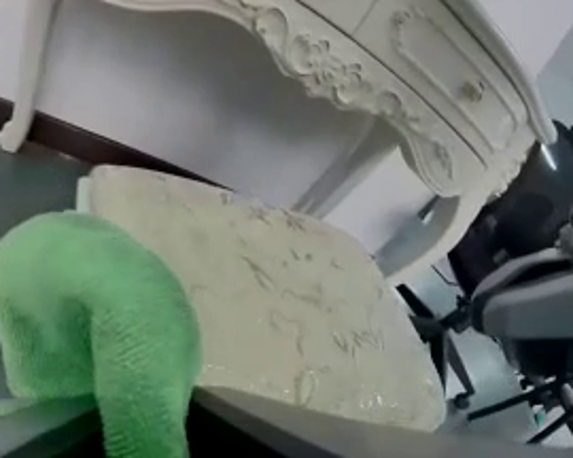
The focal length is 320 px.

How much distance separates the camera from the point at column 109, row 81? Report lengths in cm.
71.0 cm.
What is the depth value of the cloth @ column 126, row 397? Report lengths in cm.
6.7 cm.
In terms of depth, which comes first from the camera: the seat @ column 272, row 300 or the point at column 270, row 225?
The seat @ column 272, row 300.
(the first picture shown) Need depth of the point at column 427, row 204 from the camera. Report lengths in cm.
132.3 cm.
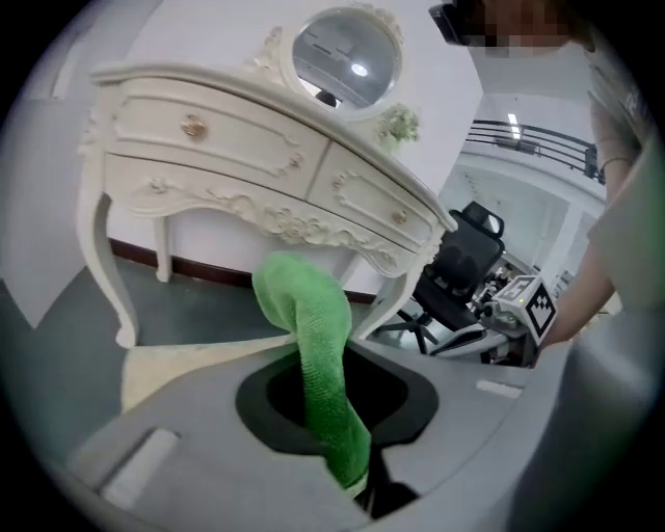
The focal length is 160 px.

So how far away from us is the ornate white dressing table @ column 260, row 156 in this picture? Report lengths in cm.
21.1 cm.
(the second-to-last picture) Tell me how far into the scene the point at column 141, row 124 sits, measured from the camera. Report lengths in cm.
81.5 cm.
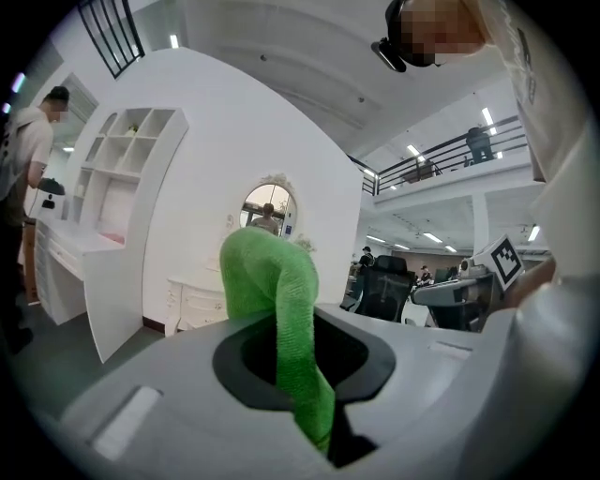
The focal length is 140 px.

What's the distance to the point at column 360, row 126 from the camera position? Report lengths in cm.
422.6 cm.
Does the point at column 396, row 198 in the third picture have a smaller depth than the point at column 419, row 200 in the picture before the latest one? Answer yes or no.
No.
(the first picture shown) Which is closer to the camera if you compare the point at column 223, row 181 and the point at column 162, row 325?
The point at column 162, row 325.
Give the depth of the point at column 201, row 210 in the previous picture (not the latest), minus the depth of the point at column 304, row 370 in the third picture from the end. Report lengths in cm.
35.1 cm.
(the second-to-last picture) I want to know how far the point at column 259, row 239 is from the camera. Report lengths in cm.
73.3 cm.
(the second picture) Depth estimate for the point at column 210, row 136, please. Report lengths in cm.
16.0 cm.
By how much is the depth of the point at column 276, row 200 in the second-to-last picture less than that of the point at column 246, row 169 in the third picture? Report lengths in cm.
84.3 cm.
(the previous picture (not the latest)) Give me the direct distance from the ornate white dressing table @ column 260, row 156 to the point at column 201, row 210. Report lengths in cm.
58.6 cm.
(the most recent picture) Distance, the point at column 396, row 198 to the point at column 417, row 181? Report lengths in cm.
69.8 cm.
